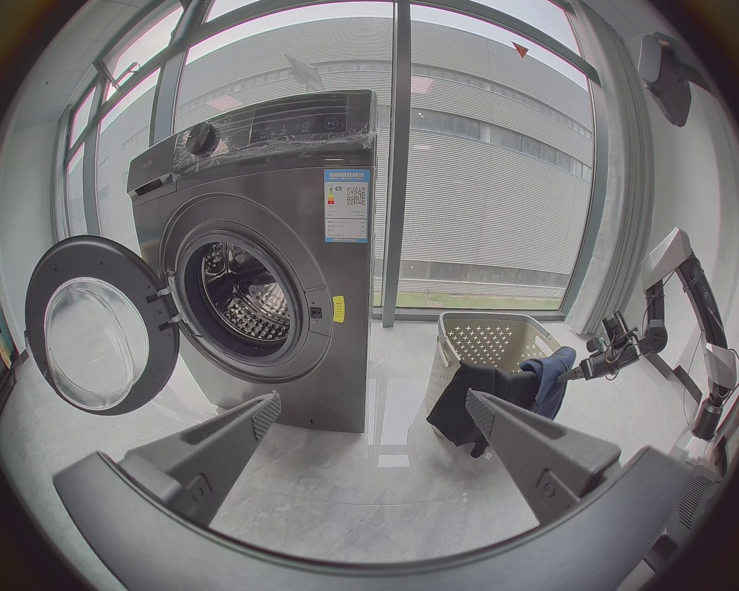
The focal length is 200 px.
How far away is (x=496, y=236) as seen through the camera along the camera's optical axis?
105.6cm

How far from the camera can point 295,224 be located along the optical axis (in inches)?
11.61

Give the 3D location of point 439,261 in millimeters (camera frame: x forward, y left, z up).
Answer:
(1133, -415, 202)

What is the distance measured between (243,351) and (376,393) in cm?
50.8

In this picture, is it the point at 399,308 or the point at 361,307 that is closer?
the point at 361,307

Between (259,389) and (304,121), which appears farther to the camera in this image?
(259,389)

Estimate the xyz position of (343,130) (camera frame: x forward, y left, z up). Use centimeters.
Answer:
(22.5, 3.6, 22.7)

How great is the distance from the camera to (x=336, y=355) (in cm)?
41.0

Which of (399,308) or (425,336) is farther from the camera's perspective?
(399,308)

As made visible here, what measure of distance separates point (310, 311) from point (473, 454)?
62.8cm

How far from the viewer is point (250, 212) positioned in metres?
0.288

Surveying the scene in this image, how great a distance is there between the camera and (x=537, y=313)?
1.231 m

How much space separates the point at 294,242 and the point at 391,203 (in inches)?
26.46

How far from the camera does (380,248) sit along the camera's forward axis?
104.1cm

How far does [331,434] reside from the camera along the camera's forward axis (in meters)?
0.569

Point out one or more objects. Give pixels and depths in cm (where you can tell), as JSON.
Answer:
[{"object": "drum", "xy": [246, 296]}, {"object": "washing machine", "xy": [262, 254], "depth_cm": 32.4}]

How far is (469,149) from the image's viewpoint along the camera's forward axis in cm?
84.9

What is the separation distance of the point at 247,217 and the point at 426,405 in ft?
2.591
